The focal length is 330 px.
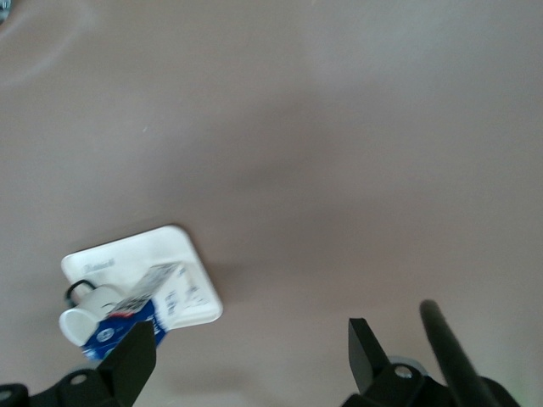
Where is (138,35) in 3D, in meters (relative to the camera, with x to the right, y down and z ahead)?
(-0.204, -0.257, 0.493)

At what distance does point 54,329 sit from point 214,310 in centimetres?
43.9

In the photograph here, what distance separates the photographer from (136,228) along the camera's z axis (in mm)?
628

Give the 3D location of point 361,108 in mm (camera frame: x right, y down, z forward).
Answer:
(128, -139, 473)

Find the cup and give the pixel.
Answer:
(84, 315)

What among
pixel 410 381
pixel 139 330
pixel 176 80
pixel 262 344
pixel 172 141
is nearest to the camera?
pixel 410 381

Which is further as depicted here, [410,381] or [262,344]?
[262,344]

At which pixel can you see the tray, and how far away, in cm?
(161, 254), 63.3 cm

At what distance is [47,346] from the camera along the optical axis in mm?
818

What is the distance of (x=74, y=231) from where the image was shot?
0.66 m

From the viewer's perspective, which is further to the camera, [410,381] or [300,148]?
[300,148]

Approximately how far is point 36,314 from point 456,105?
3.187 feet

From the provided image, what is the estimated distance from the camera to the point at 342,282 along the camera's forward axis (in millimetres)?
588

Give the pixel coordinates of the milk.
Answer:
(140, 310)

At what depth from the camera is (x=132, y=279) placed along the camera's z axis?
2.206 ft

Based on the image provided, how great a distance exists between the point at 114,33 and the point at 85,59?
0.229ft

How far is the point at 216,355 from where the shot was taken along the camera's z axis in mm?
717

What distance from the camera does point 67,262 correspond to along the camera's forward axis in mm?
686

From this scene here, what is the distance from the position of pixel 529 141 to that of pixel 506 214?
110mm

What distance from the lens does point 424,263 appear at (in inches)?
21.41
